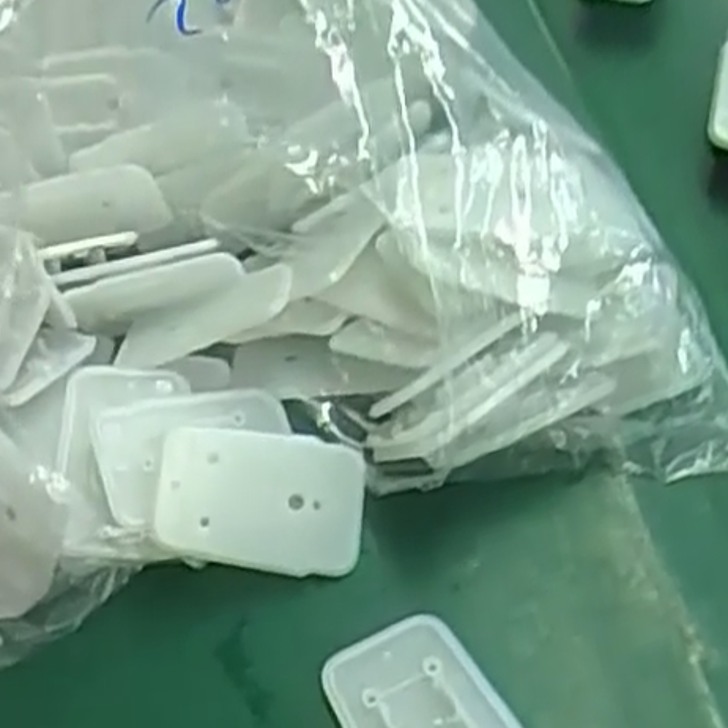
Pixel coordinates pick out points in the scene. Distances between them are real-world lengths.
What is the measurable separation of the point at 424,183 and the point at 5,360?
0.159 m

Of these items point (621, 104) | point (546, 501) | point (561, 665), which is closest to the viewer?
point (561, 665)

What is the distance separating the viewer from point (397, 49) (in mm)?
410

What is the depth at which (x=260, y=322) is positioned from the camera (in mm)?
390

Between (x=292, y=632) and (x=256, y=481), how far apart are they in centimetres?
4.9

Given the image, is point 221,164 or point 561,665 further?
point 221,164

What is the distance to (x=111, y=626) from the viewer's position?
1.162 ft

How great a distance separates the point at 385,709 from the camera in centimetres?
32.8

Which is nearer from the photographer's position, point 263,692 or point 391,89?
point 263,692

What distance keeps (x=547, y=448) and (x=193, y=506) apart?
0.117 m

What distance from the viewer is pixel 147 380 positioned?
0.380m

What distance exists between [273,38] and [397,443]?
0.172 meters

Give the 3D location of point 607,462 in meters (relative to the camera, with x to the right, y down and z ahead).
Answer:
(0.080, 0.032, 0.377)

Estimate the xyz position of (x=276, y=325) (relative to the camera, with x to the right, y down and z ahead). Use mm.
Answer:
(-31, -14, 394)

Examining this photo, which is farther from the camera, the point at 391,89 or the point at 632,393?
the point at 391,89

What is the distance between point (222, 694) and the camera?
34.0 centimetres

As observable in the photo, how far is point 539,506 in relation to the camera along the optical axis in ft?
1.225

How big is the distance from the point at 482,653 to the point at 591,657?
0.104 feet

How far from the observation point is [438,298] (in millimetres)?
369

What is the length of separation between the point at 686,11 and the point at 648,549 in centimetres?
27.7

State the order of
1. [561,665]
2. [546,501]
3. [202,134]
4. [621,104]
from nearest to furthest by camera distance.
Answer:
1. [561,665]
2. [546,501]
3. [202,134]
4. [621,104]

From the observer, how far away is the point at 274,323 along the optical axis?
393 mm

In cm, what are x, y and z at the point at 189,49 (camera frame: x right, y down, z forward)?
(-6.7, -12.2, 43.4)
